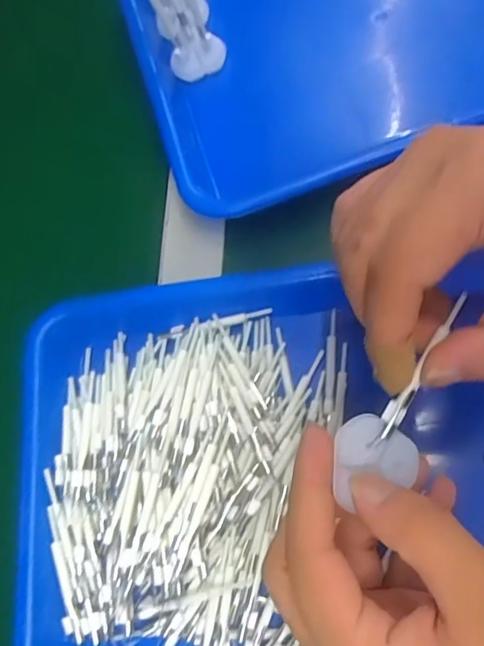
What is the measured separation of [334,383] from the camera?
11.31 inches

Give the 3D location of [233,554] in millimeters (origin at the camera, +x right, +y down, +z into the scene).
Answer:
(-4, 117, 248)

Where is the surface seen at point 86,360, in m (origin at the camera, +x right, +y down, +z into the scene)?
(-0.091, 0.028, 0.330)

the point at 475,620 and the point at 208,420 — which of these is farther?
the point at 208,420

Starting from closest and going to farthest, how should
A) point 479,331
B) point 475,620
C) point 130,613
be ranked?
point 475,620, point 479,331, point 130,613

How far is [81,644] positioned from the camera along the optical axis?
10.27 inches

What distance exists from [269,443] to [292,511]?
0.090m

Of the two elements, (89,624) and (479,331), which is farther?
(89,624)

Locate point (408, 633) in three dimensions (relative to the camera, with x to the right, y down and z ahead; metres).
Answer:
(0.054, 0.102, 0.151)

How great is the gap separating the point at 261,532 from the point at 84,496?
0.315 ft

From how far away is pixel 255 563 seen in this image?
0.248 metres

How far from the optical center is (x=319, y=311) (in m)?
0.309

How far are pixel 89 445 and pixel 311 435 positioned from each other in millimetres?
141

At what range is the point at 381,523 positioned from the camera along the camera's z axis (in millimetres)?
165

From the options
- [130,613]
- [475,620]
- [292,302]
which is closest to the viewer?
[475,620]

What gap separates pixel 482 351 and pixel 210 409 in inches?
5.61

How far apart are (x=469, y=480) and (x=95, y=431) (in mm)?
203

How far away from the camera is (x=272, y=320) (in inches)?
12.28

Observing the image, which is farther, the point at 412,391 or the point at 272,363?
the point at 272,363

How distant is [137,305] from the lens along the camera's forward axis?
1.037ft

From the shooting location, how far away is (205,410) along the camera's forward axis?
272 mm

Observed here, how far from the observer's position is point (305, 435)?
192mm

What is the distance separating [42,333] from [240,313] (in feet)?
0.359
